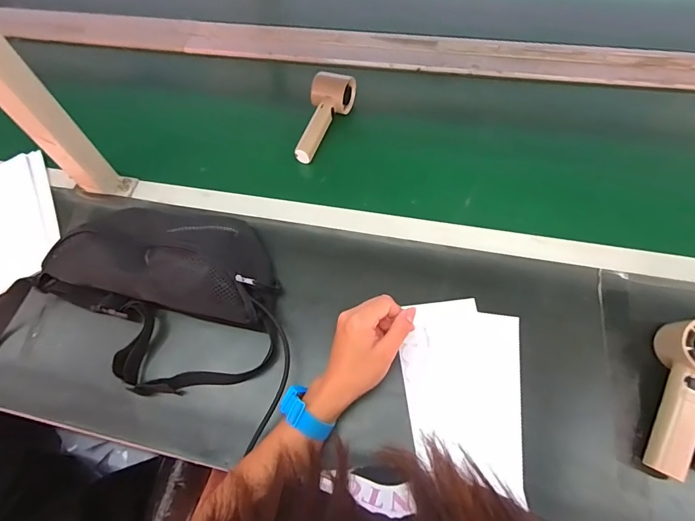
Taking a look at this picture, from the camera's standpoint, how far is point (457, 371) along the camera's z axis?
48.7cm

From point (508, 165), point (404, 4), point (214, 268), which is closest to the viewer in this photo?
point (214, 268)

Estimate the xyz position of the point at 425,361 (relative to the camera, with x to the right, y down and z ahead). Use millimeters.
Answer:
(89, 115, 489)

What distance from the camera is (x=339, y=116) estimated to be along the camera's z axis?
2.091 ft

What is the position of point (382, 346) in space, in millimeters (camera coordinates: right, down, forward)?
(34, 85, 422)

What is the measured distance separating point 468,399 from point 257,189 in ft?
1.315

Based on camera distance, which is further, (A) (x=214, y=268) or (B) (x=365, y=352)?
(A) (x=214, y=268)

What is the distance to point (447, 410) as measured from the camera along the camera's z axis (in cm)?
47.3

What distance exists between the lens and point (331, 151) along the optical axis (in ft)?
2.049

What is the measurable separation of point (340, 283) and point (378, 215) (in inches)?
4.59

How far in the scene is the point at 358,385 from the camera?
1.373 ft

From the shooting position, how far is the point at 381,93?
2.190 ft

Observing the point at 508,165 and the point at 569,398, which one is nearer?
the point at 569,398

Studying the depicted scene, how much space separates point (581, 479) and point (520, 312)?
0.172 m

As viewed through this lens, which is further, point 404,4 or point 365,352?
point 404,4

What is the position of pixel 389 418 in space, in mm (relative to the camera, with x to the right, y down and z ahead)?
(45, 173, 470)

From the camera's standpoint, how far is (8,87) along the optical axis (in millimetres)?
414

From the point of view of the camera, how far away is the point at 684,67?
652 mm

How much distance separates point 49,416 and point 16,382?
0.066m

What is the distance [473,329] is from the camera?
50.2cm

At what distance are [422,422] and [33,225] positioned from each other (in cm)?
60.1

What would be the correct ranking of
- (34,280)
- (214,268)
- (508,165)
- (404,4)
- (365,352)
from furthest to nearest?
(404,4) → (508,165) → (34,280) → (214,268) → (365,352)

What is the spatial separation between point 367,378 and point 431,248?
0.653ft
